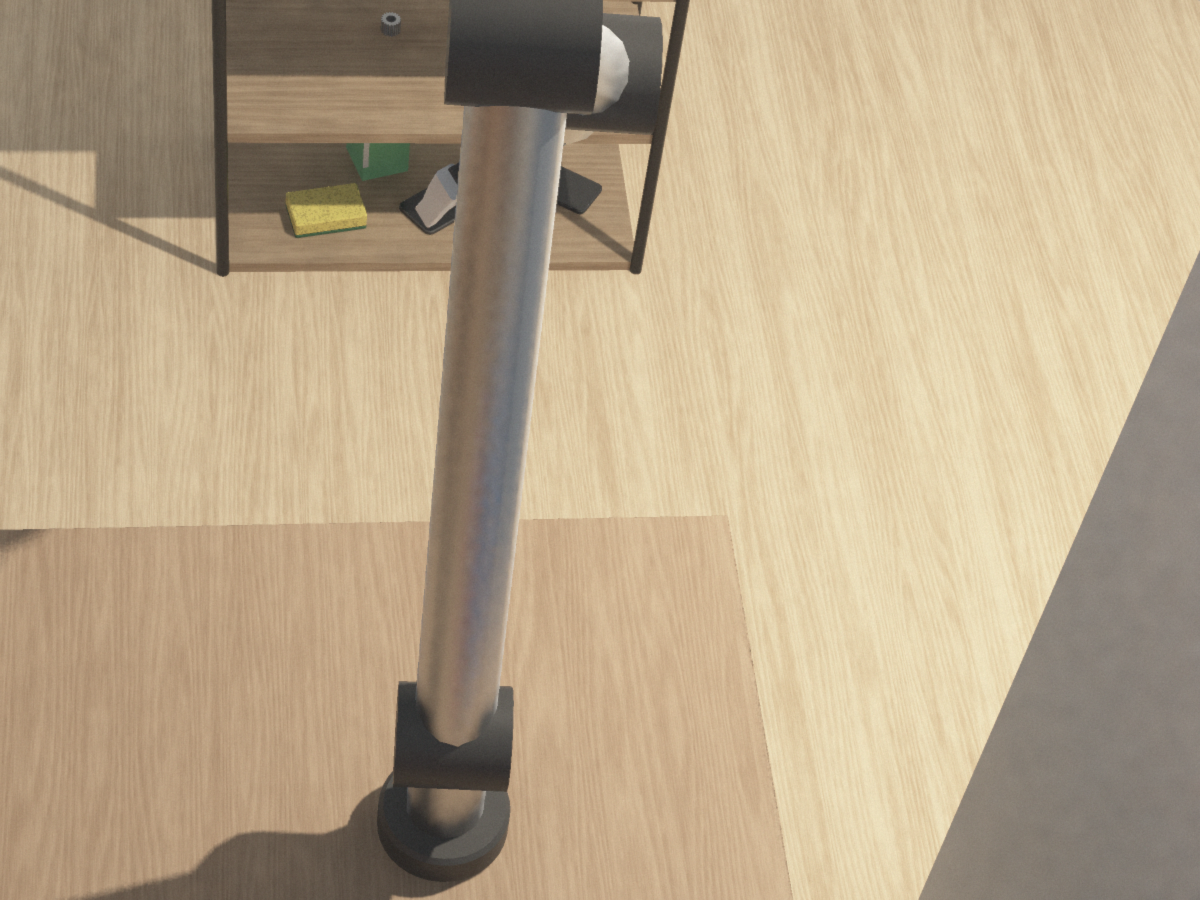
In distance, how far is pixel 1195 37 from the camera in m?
4.119

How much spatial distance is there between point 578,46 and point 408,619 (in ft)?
2.720

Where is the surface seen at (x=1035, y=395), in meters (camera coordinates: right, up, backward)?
(0.631, 0.079, -3.583)

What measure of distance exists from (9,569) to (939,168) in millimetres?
2064

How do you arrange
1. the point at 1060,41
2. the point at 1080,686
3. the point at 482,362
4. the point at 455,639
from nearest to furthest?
the point at 482,362
the point at 455,639
the point at 1080,686
the point at 1060,41

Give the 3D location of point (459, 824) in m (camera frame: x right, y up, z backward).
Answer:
(-0.113, -0.302, -1.991)

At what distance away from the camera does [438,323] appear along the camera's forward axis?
11.631 feet

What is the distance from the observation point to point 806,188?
12.458 ft

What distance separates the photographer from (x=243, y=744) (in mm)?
2079

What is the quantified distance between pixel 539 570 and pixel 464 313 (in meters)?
0.643

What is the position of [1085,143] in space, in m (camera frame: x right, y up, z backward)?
(0.771, 0.487, -3.929)

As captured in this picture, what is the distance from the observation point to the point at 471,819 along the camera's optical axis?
1.998 metres

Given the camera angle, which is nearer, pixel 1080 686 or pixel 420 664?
pixel 420 664

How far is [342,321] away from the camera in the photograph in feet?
11.574

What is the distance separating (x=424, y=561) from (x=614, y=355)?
136.0 cm

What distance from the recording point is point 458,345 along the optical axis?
1.634m

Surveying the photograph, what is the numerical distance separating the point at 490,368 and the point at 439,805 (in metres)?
0.474

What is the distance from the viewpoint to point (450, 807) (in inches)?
77.39

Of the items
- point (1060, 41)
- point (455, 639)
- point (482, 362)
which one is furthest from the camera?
point (1060, 41)

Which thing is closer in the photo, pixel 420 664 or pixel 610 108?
pixel 610 108

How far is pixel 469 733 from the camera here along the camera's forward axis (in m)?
1.895

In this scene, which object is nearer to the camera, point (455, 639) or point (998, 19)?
point (455, 639)

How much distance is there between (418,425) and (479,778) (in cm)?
154.5
